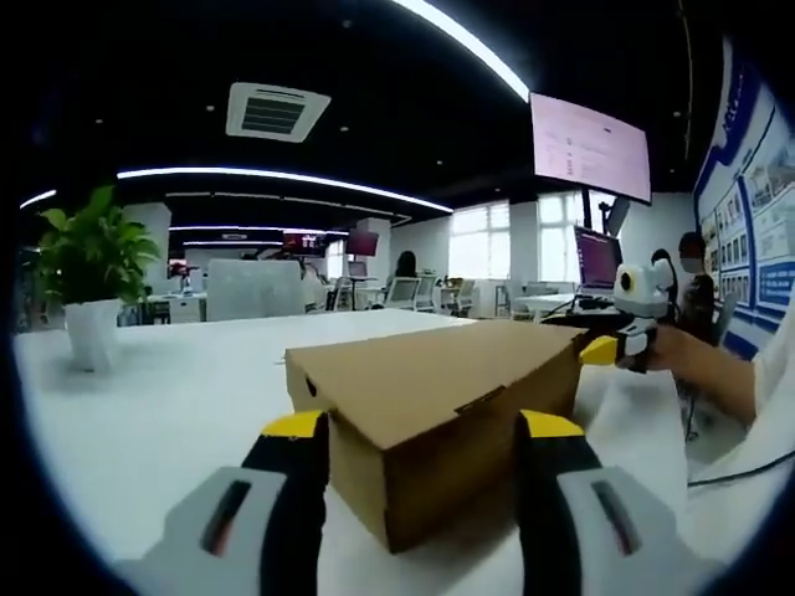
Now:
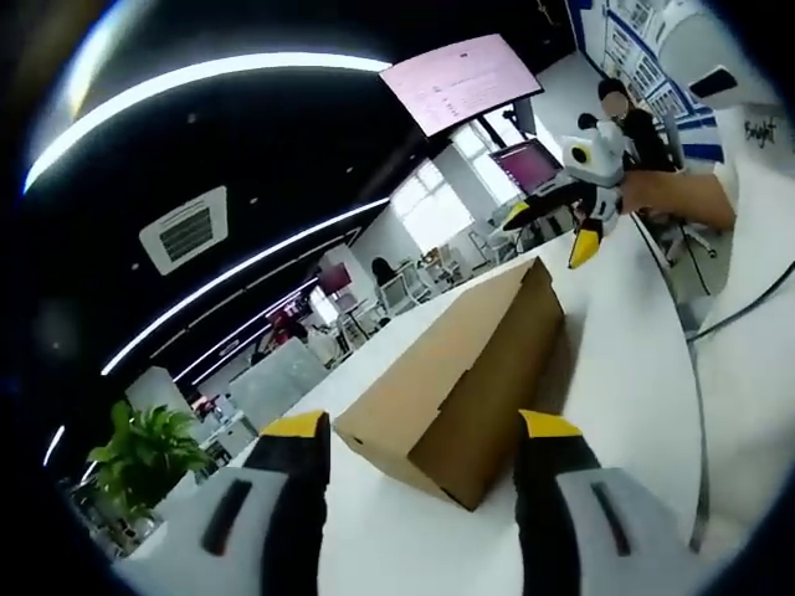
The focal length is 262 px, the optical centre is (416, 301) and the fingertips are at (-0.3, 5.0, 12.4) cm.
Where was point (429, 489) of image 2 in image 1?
[355, 503]
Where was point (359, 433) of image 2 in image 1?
[317, 377]
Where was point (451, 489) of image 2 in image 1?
[395, 516]
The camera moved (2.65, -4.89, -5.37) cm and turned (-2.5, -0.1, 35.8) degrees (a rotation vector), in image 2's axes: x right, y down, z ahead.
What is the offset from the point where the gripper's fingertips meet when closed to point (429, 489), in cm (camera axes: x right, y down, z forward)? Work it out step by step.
In image 1: (355, 503)
Lens distortion: too large to triangulate
Depth by eye ≈ 18.3 cm
Right of the camera ≈ 1.1 cm
Down from the camera ≈ 16.3 cm
Offset = (right, down, depth) − fingertips = (1.1, 16.3, 18.3) − (-0.3, 5.0, 12.4) = (1.4, 11.3, 5.9) cm
If I closed now, would that point be between the fingertips? no
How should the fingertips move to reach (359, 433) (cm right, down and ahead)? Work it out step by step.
In image 1: (317, 377)
Lens distortion: too large to triangulate
Depth by eye ≈ 20.6 cm
Right of the camera ≈ -5.0 cm
Down from the camera ≈ 11.7 cm
Offset = (right, down, depth) − fingertips = (-5.0, 11.7, 20.6) − (-0.3, 5.0, 12.4) = (-4.7, 6.7, 8.2) cm
If I closed now, would that point be between the fingertips? no
